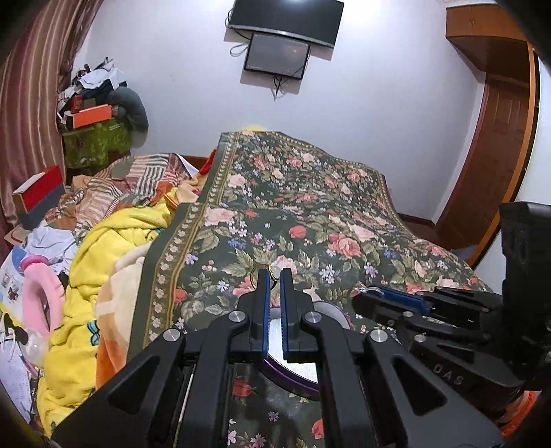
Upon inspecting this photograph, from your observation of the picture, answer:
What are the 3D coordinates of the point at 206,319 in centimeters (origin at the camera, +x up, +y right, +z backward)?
(-10.2, -7.4, -19.8)

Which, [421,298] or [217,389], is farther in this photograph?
[421,298]

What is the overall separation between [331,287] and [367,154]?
5.335 ft

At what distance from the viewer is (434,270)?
314 millimetres

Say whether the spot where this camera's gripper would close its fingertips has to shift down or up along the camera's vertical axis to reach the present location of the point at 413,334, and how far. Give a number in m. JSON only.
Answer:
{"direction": "down", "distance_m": 0.029}

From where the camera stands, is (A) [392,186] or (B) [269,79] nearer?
(B) [269,79]

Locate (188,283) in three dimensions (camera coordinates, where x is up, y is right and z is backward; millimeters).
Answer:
(-71, -101, -223)

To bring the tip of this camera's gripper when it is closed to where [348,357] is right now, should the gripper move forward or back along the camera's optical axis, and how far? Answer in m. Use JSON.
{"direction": "back", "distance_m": 0.074}

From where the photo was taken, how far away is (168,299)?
21.1 cm

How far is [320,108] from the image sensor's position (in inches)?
53.76

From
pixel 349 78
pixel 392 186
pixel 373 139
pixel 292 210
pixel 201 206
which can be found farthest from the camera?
pixel 392 186

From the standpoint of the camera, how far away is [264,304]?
0.086 metres

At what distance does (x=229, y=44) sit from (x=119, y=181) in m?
1.154

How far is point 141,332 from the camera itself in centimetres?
18.4

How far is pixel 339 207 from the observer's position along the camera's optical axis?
50.8cm

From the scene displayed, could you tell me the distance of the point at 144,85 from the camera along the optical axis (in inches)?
43.70

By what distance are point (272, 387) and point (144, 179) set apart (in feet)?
2.982

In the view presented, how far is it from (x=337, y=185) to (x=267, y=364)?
684 millimetres

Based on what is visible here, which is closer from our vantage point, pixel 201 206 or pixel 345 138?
pixel 201 206

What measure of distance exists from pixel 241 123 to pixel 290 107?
0.377 m

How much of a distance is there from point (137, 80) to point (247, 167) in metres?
1.401

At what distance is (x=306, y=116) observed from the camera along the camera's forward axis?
139.8 cm

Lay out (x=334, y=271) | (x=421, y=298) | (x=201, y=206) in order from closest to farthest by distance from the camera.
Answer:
(x=421, y=298)
(x=334, y=271)
(x=201, y=206)

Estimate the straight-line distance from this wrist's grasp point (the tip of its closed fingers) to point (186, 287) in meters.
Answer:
0.141

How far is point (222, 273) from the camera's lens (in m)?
0.248

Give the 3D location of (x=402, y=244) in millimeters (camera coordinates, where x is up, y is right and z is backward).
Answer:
(-44, 248, -362)

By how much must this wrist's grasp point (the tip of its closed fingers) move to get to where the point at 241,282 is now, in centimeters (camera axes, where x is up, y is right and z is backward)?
(-3.6, -4.1, -11.1)
